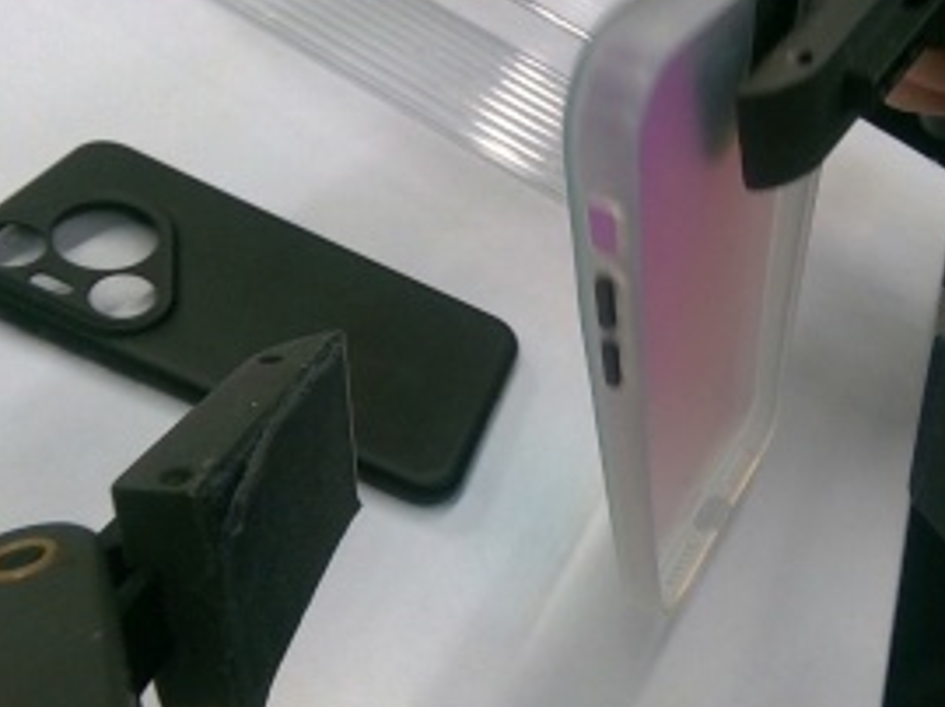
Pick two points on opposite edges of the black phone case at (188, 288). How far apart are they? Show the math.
True span: about 16.0 cm
Opposite edges: (2, 204), (484, 422)
Span in the image = sqrt((484 - 2)^2 + (422 - 204)^2) = 529 px
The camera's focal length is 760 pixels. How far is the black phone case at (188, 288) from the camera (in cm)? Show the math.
Distance from the camera = focal length * true span / span in the image = 760 * 16.0 / 529 = 23.0 cm
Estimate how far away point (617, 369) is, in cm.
11.4
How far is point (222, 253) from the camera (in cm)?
24.4
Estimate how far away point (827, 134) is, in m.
0.12
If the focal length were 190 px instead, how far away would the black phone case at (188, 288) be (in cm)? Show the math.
Distance from the camera = focal length * true span / span in the image = 190 * 16.0 / 529 = 5.7 cm
